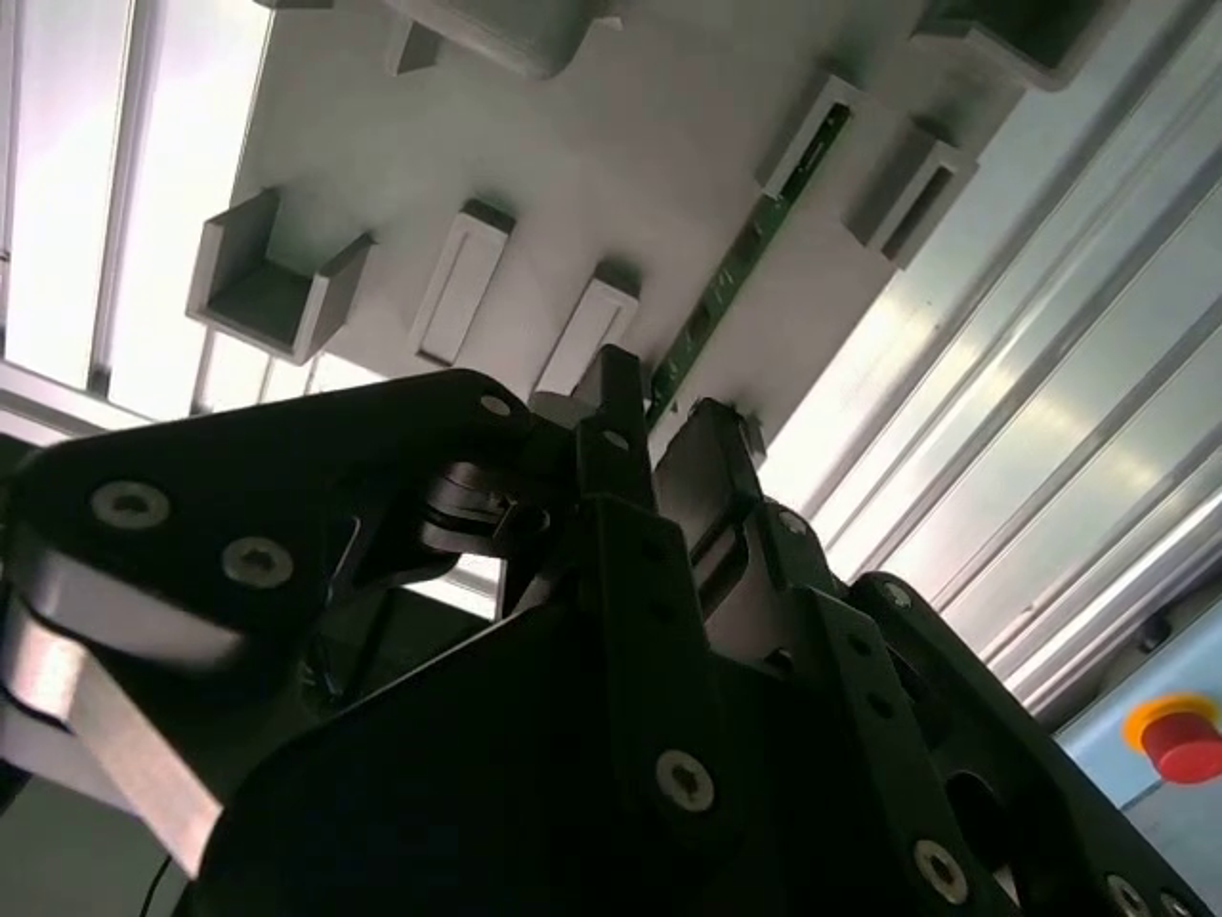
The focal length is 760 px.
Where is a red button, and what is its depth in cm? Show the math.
Location: (1180, 744)
Edge pixels: (1180, 713), (1180, 784)
Size in pixels = 784 - 713 = 71 px
Real size ≈ 2.9 cm
Distance from the camera = focal length × real size / size in pixels = 760 × 2.9 / 71 = 31.0 cm
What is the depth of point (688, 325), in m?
0.261
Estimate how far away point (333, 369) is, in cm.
28.9
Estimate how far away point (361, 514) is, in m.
0.095
